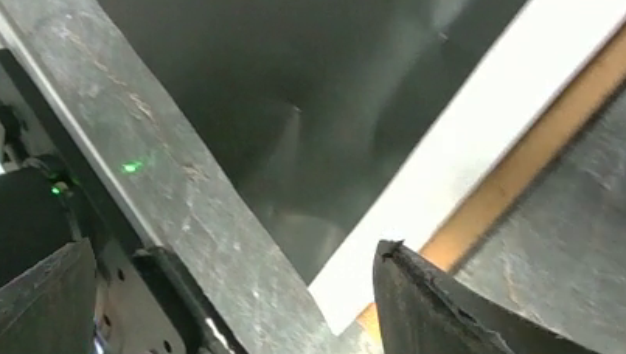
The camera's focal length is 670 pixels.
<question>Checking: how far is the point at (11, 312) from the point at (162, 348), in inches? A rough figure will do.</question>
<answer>8 in</answer>
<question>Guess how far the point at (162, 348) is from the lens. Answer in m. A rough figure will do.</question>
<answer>0.28 m</answer>
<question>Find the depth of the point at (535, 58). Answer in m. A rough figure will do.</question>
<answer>0.14 m</answer>
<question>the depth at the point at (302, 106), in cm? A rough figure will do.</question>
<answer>19 cm</answer>
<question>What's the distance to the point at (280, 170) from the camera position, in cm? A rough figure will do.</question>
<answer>20 cm</answer>
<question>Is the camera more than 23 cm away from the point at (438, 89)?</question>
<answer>No</answer>
